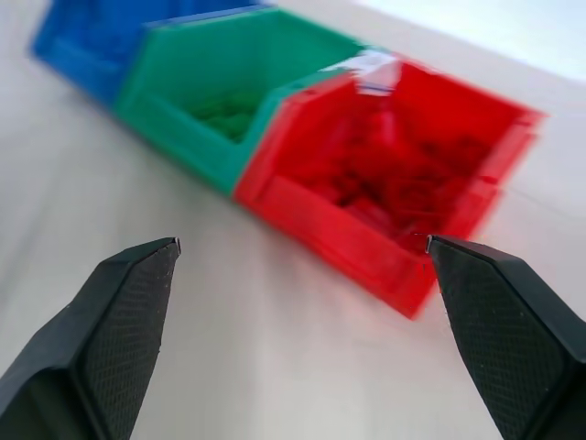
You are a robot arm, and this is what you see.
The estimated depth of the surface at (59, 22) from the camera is 29.5 cm.
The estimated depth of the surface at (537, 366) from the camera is 6.0 cm.
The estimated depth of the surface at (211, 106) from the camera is 30.8 cm.
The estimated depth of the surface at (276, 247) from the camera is 22.7 cm.
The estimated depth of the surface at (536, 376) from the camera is 6.1 cm.
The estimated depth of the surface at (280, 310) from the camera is 19.4 cm.
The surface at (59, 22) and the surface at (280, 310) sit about 29.8 cm from each other.
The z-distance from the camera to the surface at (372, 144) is 24.2 cm.
